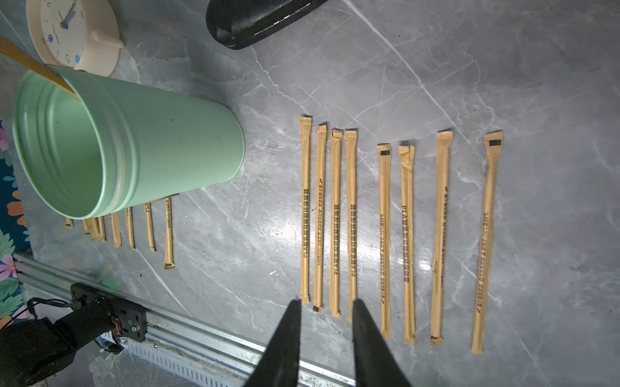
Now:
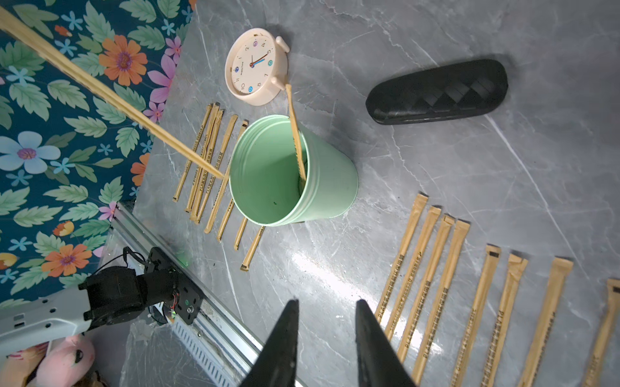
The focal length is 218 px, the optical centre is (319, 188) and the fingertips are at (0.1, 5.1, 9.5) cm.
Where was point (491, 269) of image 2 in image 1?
[386, 169]
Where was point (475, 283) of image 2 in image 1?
[377, 189]
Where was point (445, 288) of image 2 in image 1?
[353, 205]
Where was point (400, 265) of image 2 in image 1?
[307, 200]
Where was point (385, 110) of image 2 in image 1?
[227, 27]
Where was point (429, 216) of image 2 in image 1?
[318, 137]
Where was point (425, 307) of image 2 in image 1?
[341, 230]
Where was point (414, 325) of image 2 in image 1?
[337, 251]
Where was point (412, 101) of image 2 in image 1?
[247, 4]
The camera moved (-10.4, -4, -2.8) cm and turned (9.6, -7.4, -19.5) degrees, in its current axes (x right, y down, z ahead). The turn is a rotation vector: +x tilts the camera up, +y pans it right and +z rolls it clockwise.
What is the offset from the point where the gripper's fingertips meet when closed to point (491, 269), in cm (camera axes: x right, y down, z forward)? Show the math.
Same point in image 1: (386, 169)
Lens distortion: small
Corrected for the turn = (386, 169) rotated by (-9.6, 7.4, 19.5) degrees = (415, 235)
Disparity in x = 415 - 491 = -76 px
Pixels from centre = 415 - 319 = 96 px
Depth = (focal length * move right - pixels from centre * move ahead) / disparity = (218 * (-10.4) - 96 * (-2.8)) / (-76) = (-2267.2 - (-268.8)) / (-76) = -1998.4 / (-76) = 26.3 cm
Right of the camera: about 20.7 cm
Down from the camera: about 9.2 cm
From the fingertips = (right, down, depth) - fingertips = (20.7, 9.2, 26.3) - (0.1, 5.1, 9.5) = (20.6, 4.1, 16.8) cm
Would closing now pinch that exact spot? no
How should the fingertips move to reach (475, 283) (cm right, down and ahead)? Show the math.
Same point in image 1: (377, 189)
Lens distortion: small
Corrected for the turn = (377, 189) rotated by (-9.6, 7.4, 19.5) degrees = (399, 252)
Disparity in x = 399 - 475 = -76 px
Pixels from centre = 399 - 319 = 80 px
Depth = (focal length * move right - pixels from centre * move ahead) / disparity = (218 * (-10.4) - 80 * (-2.8)) / (-76) = (-2267.2 - (-224)) / (-76) = -2043.2 / (-76) = 26.9 cm
Right of the camera: about 19.2 cm
Down from the camera: about 11.1 cm
From the fingertips = (right, down, depth) - fingertips = (19.2, 11.1, 26.9) - (0.1, 5.1, 9.5) = (19.1, 6.0, 17.4) cm
Would closing now pinch that exact spot? no
